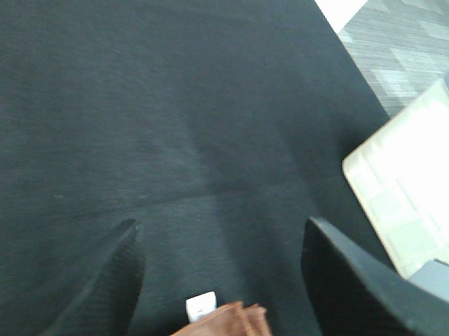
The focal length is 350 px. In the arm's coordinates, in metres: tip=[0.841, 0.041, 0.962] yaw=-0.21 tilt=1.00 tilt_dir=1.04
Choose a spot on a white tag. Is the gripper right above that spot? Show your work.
White tag: pixel (201, 305)
Going straight down, the gripper lands at: (96, 317)
Error right in the picture ≈ 0.093 m
Error up in the picture ≈ 0.015 m
Picture right, in the arm's axes = (cos(yaw), sin(yaw)) = (cos(-0.21), sin(-0.21)) = (0.978, -0.208)
Picture up, in the arm's axes = (-sin(yaw), cos(yaw)) = (0.208, 0.978)
Move = error right * picture right + error up * picture up = 0.093 * (0.978, -0.208) + 0.015 * (0.208, 0.978) = (0.094, -0.005) m
New position = tip + move = (0.841, 0.041) + (0.094, -0.005) = (0.935, 0.036) m
Distance to move = sqrt(0.094^2 + (-0.005)^2) = 0.094 m
Lined up (within 0.02 m)? 0.094 >= 0.02, so no
